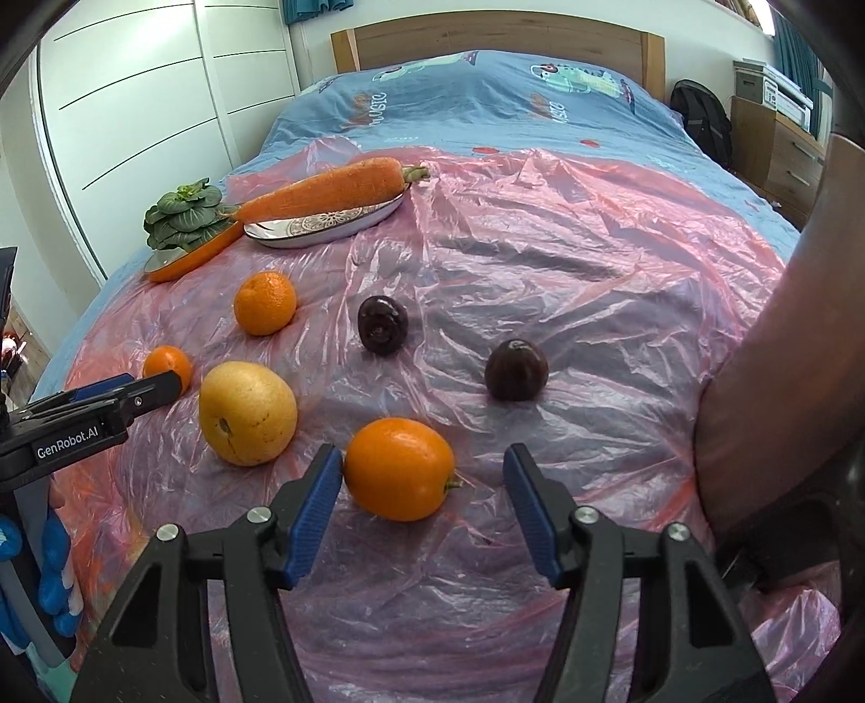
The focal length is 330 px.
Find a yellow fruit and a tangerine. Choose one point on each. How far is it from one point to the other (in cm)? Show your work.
Yellow fruit: at (247, 409), depth ≈ 12.5 cm
Tangerine: at (398, 472), depth ≈ 10.9 cm
Offset across the image ≈ 6.7 cm
Depth offset = 12.5 − 10.9 = 1.6 cm
Total distance = √(offset across the image² + depth offset²) = √(6.7² + 1.6²) = 6.9 cm
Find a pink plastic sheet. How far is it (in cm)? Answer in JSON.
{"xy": [635, 279], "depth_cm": 16.1}
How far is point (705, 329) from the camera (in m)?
0.140
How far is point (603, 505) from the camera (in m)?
0.106
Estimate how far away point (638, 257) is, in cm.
18.0
